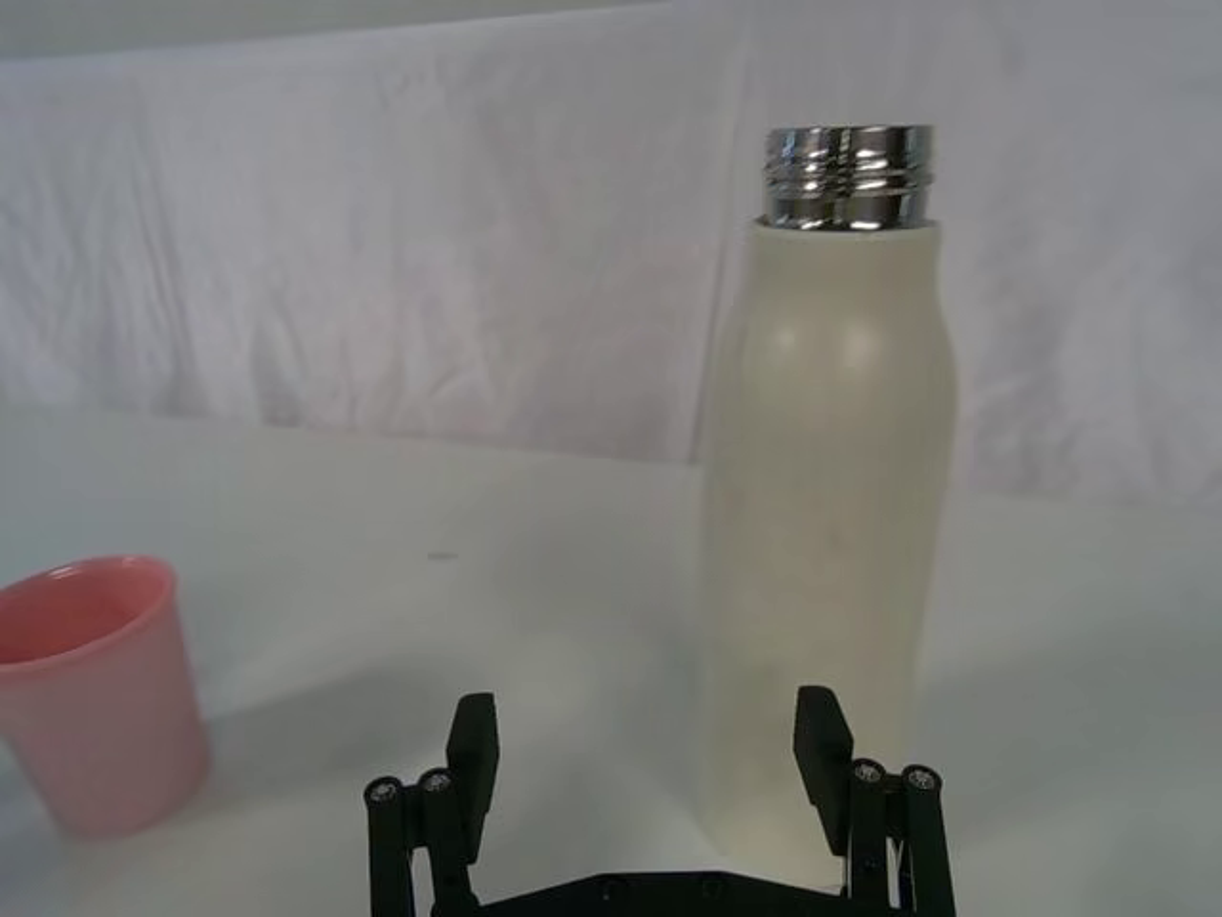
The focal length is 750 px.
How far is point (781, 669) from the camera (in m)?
0.213
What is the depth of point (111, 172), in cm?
68.4
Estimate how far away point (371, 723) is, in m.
0.321
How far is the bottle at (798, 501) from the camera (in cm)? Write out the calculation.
True size ≈ 6.2 cm
Opposite edges: (705, 495), (937, 511)
Apparent size = √((937 - 705)² + (511 - 495)²) = 233 px
Distance = focal length × true size / apparent size = 750 × 6.2 / 233 = 20.0 cm
